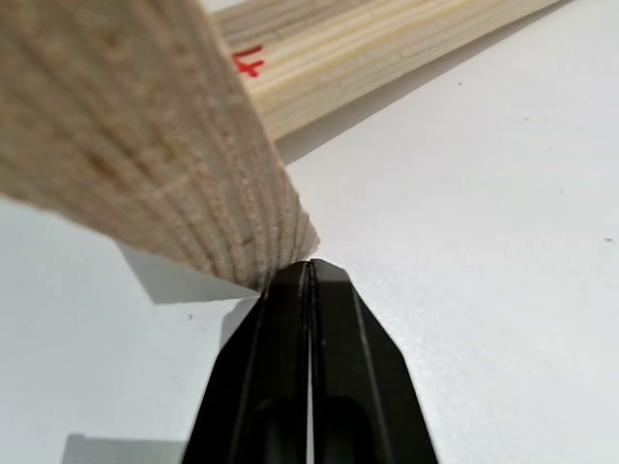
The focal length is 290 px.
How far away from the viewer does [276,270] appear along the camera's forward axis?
0.082 meters

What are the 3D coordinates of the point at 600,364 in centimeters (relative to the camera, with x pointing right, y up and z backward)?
(8.1, -3.2, -8.0)

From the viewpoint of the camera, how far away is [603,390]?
0.254ft

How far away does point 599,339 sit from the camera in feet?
0.272

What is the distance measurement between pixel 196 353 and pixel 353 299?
0.051 metres

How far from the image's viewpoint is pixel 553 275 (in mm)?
91

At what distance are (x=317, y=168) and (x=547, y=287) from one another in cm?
8.5

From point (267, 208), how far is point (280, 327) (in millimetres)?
27

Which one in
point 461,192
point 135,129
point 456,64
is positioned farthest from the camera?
point 456,64

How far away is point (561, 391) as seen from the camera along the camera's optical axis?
0.256ft

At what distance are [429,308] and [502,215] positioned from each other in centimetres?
4.3

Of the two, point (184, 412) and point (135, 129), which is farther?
point (184, 412)

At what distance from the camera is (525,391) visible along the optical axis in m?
0.079

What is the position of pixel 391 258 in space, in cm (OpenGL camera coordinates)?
(2.7, -0.3, -9.7)

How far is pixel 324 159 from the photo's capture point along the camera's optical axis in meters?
0.114

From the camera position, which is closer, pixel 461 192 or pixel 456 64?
pixel 461 192

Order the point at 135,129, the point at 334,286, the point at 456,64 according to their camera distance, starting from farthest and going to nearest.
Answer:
the point at 456,64 → the point at 334,286 → the point at 135,129

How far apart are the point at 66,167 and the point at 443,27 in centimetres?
12.9

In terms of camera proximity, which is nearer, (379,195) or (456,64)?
(379,195)

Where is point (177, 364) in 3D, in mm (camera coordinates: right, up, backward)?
(-39, -35, -88)

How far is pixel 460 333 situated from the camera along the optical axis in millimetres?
86

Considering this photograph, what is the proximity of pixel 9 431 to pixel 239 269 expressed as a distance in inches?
3.44

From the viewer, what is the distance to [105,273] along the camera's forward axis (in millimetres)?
101
